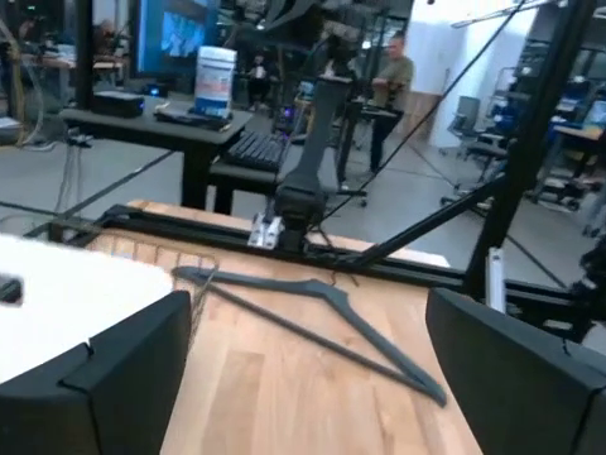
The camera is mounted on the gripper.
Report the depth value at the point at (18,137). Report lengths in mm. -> 4016
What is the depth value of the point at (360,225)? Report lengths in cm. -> 354.6
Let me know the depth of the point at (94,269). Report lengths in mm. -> 259
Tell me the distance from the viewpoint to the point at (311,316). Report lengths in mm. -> 646
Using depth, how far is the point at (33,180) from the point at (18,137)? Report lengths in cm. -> 113.2
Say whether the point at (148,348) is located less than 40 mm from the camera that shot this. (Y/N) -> N
